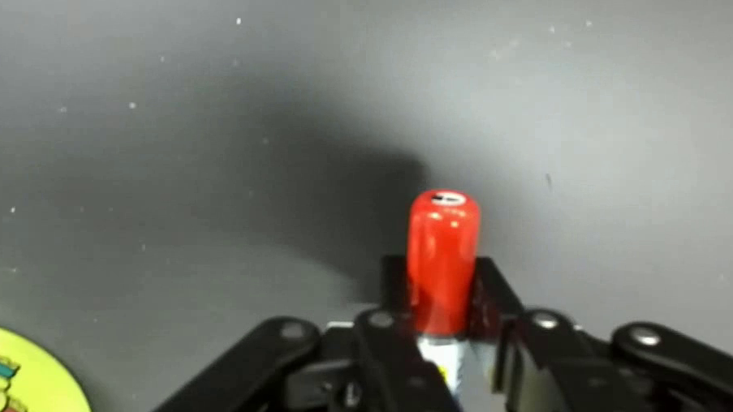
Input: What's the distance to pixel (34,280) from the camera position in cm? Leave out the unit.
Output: 18.5
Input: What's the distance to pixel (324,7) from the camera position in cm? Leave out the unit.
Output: 16.8
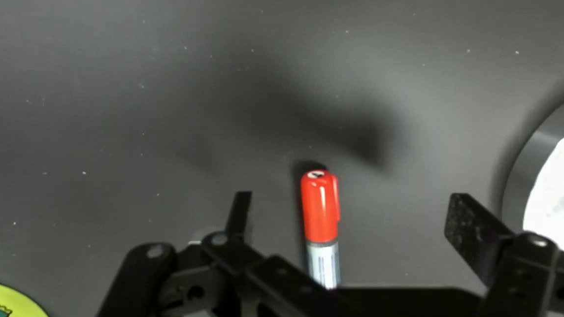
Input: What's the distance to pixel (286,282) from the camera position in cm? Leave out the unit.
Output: 8.8
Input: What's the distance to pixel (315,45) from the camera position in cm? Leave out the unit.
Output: 18.3
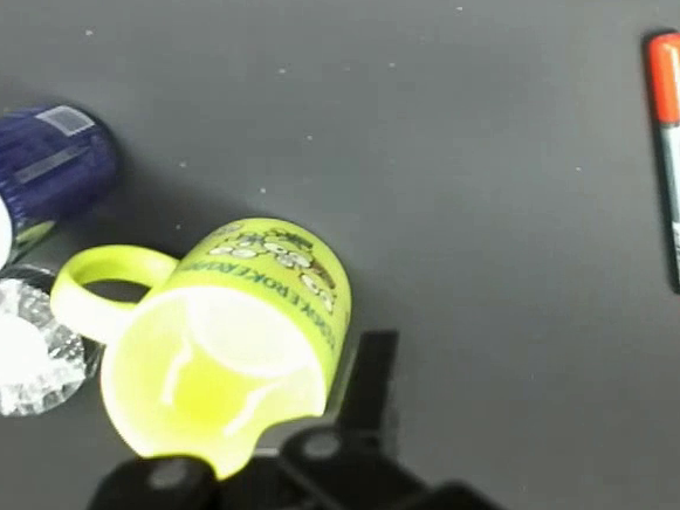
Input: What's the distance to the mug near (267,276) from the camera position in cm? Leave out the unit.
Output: 35.4
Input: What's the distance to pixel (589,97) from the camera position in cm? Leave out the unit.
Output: 38.4
